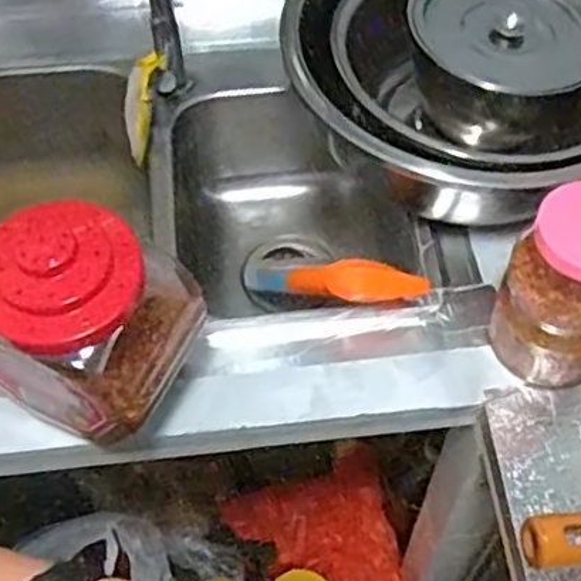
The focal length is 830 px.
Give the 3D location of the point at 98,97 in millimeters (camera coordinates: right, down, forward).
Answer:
(-228, -226, 1017)

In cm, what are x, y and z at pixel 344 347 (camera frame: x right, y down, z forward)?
(5.1, 5.5, 77.6)

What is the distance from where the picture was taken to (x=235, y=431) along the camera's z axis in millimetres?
728

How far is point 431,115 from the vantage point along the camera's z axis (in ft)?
3.10

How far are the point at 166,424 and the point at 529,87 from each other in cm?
46.9

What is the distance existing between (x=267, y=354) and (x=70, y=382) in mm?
214

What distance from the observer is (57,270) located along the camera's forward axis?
56.8 centimetres

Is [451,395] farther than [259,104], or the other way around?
[259,104]

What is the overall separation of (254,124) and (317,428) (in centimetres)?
41.7

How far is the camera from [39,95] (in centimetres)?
101.8

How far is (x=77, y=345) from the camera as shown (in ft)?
1.93

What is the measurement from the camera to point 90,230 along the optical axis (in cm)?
61.1

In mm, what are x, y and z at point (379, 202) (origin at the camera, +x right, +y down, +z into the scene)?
(108, -103, 1008)

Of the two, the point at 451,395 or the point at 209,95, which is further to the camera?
the point at 209,95

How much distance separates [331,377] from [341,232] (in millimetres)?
311

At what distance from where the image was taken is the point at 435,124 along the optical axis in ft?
3.11

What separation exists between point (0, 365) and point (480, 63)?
1.731ft

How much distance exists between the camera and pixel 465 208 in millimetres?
803

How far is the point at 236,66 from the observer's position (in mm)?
987

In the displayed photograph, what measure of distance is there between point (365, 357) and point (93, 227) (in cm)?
28.8
